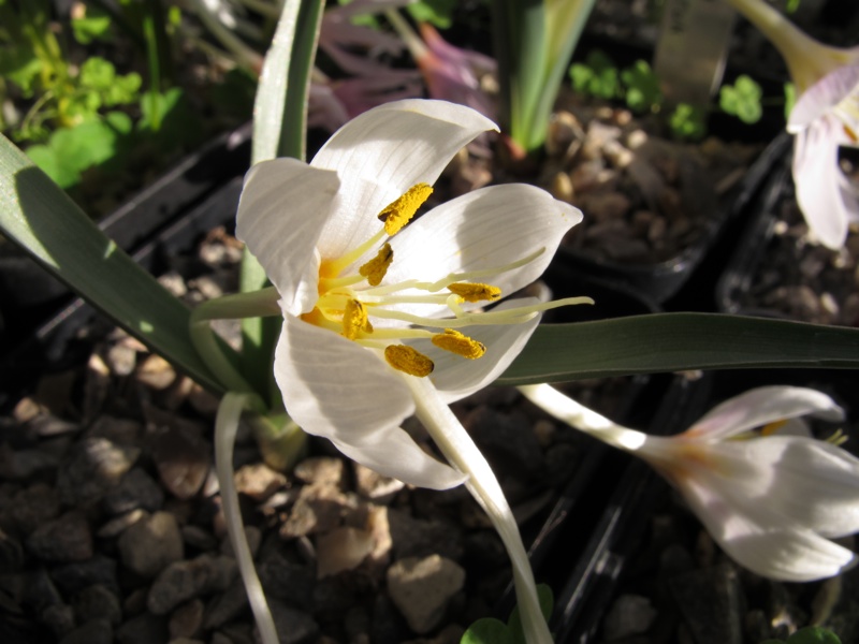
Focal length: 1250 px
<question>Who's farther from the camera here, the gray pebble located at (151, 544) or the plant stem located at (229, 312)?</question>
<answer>The gray pebble</answer>
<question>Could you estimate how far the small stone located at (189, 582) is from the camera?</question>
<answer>15.8 cm</answer>
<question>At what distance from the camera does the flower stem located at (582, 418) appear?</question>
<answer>14.6 cm</answer>
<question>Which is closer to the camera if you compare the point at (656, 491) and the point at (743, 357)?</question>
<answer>The point at (743, 357)</answer>
